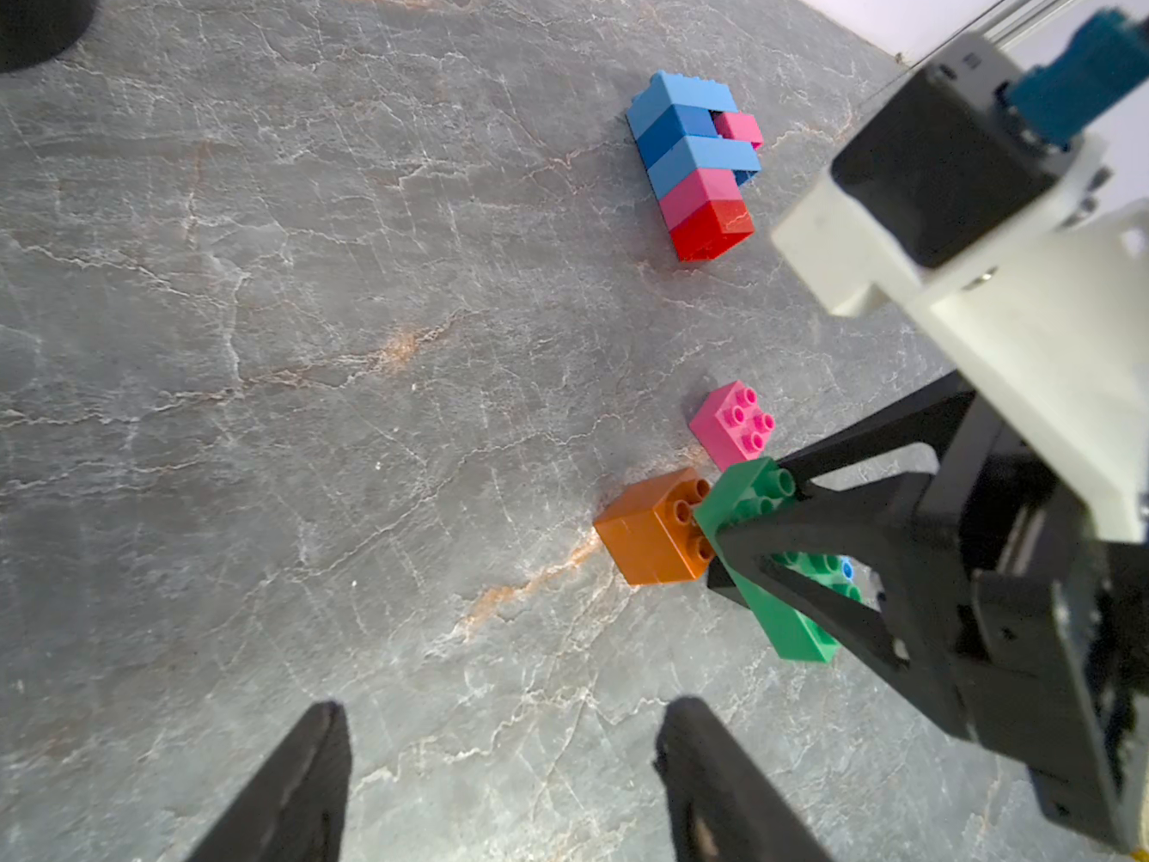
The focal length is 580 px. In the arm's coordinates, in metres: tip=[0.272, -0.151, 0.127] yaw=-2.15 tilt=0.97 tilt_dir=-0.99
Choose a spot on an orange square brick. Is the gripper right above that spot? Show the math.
Orange square brick: at (657, 546)
Going straight down, the gripper lands at: (319, 697)
Error right in the image ≈ 0.119 m
Error up in the image ≈ 0.049 m
Image right, in the arm's axes = (cos(yaw), sin(yaw)) = (cos(-2.15), sin(-2.15)) = (-0.547, -0.837)
Image up, in the arm's axes = (-sin(yaw), cos(yaw)) = (0.837, -0.547)
Move = error right × image right + error up × image up = 0.119 × (-0.547, -0.837) + 0.049 × (0.837, -0.547) = (-0.024, -0.126) m
New position = tip + move = (0.272, -0.151) + (-0.024, -0.126) = (0.248, -0.277) m
Distance to move = √((-0.024)² + (-0.126)²) = 0.128 m
Lined up (within 0.02 m)? 0.128 ≥ 0.02, so no
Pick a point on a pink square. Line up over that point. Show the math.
Pink square: at (738, 126)
Going straight down, the gripper lands at: (319, 697)
Error right in the image ≈ 0.211 m
Error up in the image ≈ 0.295 m
Image right, in the arm's axes = (cos(yaw), sin(yaw)) = (cos(-2.15), sin(-2.15)) = (-0.547, -0.837)
Image up, in the arm's axes = (-sin(yaw), cos(yaw)) = (0.837, -0.547)
Move = error right × image right + error up × image up = 0.211 × (-0.547, -0.837) + 0.295 × (0.837, -0.547) = (0.131, -0.338) m
New position = tip + move = (0.272, -0.151) + (0.131, -0.338) = (0.403, -0.489) m
Distance to move = √(0.131² + (-0.338)²) = 0.362 m
Lined up before the move (within 0.02 m)? 0.362 ≥ 0.02, so no
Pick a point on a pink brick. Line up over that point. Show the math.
Pink brick: at (732, 427)
Going straight down, the gripper lands at: (319, 697)
Error right in the image ≈ 0.190 m
Error up in the image ≈ 0.112 m
Image right, in the arm's axes = (cos(yaw), sin(yaw)) = (cos(-2.15), sin(-2.15)) = (-0.547, -0.837)
Image up, in the arm's axes = (-sin(yaw), cos(yaw)) = (0.837, -0.547)
Move = error right × image right + error up × image up = 0.190 × (-0.547, -0.837) + 0.112 × (0.837, -0.547) = (-0.010, -0.220) m
New position = tip + move = (0.272, -0.151) + (-0.010, -0.220) = (0.262, -0.371) m
Distance to move = √((-0.010)² + (-0.220)²) = 0.220 m
Lined up before the move (within 0.02 m)? 0.220 ≥ 0.02, so no
